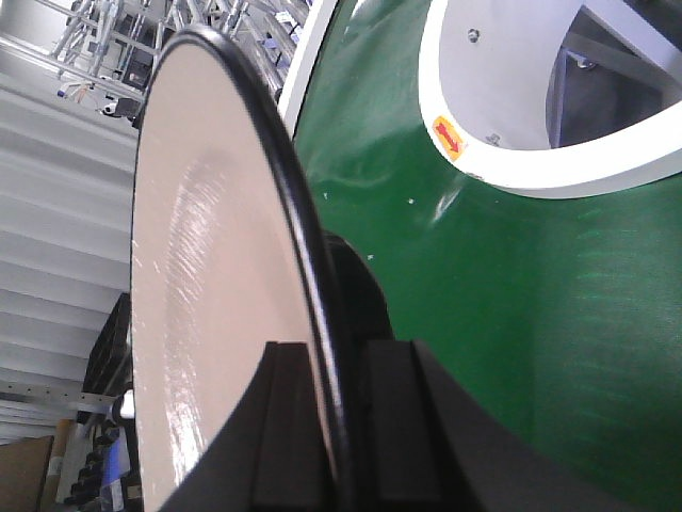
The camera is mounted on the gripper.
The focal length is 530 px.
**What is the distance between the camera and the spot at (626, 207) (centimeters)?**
around 41.9 cm

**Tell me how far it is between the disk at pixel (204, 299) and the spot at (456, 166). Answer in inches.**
around 17.6 in

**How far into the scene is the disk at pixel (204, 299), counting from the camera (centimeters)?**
around 22.0 cm

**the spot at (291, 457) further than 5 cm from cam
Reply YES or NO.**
YES

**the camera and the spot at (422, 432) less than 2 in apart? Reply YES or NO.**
NO

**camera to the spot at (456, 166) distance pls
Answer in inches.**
around 24.0 in

